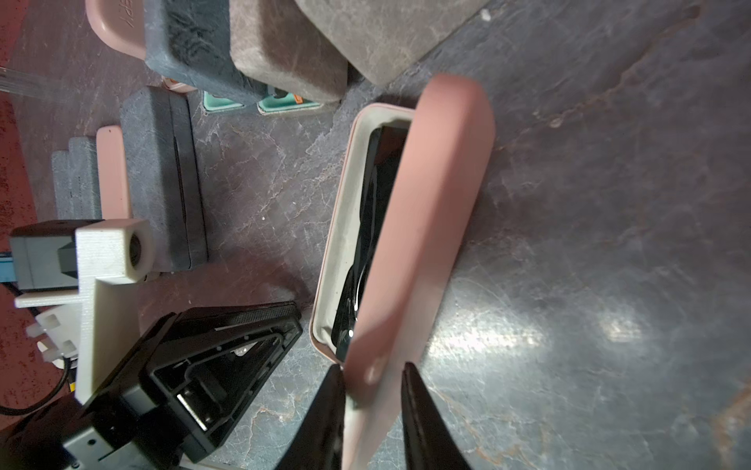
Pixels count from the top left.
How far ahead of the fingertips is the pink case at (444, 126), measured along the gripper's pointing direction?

Roughly 16 millimetres.

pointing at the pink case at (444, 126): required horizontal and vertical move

20 millimetres right and 79 millimetres up, then it's aligned.

